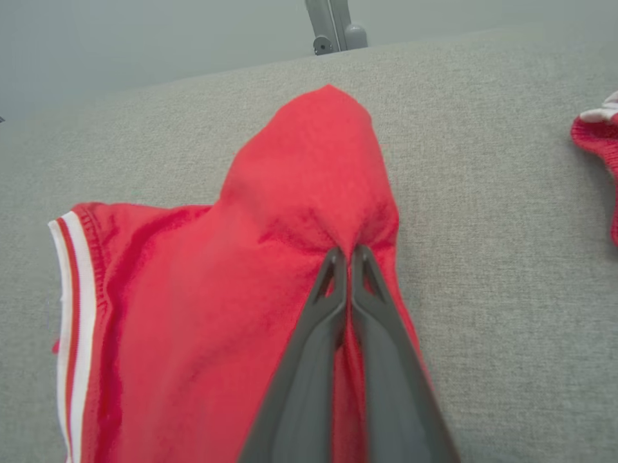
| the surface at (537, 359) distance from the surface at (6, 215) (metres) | 0.457 |
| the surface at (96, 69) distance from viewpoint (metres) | 0.698 |
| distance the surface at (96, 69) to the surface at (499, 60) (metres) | 0.792 |
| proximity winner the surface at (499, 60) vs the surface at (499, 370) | surface at (499, 370) |
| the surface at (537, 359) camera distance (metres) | 0.136 |
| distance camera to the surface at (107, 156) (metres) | 0.322 |
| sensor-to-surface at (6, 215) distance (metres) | 0.328 |
